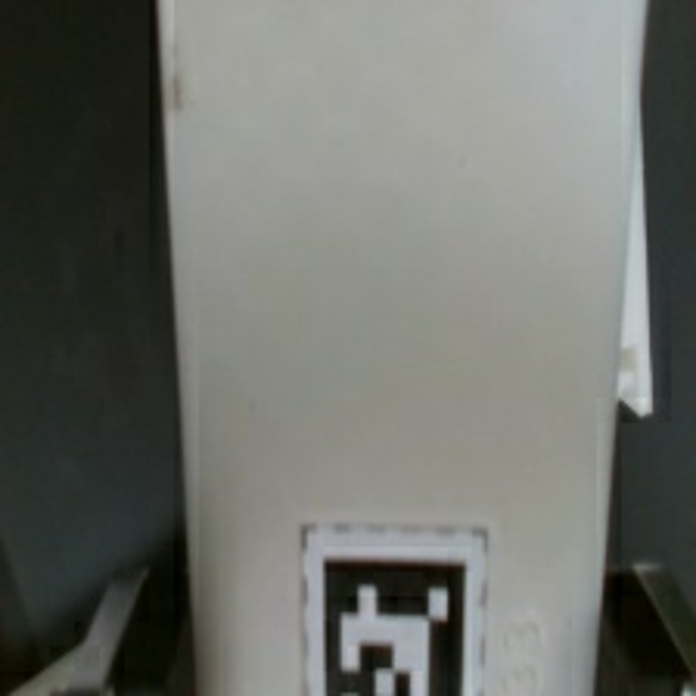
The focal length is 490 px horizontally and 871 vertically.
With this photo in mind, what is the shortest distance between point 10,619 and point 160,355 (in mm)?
133

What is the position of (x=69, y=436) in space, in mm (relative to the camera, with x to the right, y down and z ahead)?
(-163, 31, 284)

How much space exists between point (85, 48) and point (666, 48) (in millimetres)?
310

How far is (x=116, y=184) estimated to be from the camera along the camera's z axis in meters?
0.269

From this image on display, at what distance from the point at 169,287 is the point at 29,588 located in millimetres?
136

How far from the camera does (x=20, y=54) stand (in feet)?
0.855

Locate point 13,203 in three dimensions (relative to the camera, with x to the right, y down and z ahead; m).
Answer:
(-0.186, -0.043, 0.269)

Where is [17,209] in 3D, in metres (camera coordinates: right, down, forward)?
(-0.184, -0.041, 0.270)

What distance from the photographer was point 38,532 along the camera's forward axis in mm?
290

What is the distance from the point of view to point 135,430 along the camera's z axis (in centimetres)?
28.4

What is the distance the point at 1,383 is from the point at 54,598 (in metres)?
0.077

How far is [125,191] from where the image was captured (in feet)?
0.883

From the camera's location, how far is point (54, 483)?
287 mm

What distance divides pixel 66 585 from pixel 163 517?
0.208 feet

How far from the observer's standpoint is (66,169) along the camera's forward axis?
0.268 m

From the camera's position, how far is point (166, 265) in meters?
0.274

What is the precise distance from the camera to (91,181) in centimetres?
26.9

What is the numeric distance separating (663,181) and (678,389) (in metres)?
0.069
